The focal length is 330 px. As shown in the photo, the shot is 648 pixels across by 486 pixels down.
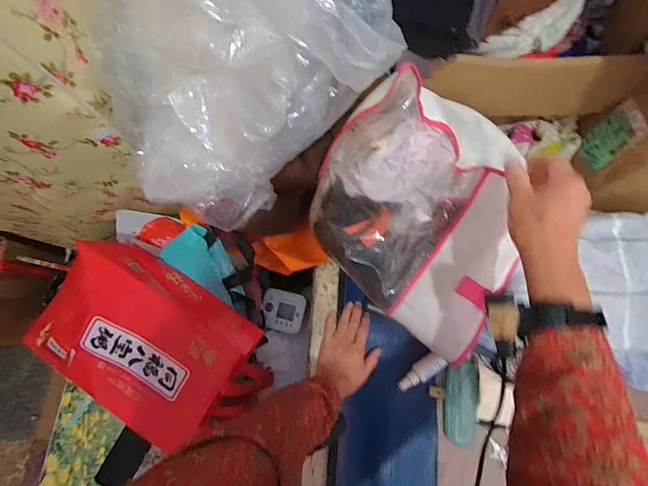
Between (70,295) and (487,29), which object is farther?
(70,295)

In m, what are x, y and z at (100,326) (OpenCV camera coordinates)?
(-0.446, 0.168, 0.659)

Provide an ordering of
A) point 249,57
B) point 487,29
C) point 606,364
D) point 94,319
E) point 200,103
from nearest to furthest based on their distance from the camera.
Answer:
point 606,364
point 249,57
point 200,103
point 487,29
point 94,319

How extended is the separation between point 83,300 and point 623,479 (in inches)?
33.27

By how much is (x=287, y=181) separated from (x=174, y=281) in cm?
35.2

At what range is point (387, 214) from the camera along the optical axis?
21.33 inches

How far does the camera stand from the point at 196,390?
65.0 cm

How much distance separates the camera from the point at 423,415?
617 millimetres

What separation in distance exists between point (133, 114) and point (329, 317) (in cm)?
50.2

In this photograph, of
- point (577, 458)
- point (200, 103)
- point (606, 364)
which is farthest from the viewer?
point (200, 103)

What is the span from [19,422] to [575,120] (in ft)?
6.856

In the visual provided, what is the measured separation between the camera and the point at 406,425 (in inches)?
24.22

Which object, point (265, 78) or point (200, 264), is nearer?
point (265, 78)

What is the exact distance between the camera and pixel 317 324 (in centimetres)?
68.8

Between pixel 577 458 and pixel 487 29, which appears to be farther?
pixel 487 29

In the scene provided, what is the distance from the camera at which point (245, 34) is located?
1.191 feet

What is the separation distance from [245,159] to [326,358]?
1.308 ft

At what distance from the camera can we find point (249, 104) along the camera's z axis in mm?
420

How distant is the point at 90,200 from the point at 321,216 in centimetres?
57.2

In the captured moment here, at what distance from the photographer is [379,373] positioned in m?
0.655

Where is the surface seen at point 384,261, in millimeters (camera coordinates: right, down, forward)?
(104, 32, 566)

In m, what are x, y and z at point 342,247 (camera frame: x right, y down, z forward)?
(0.031, 0.007, 0.557)

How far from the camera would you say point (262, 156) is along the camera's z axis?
49.3 centimetres
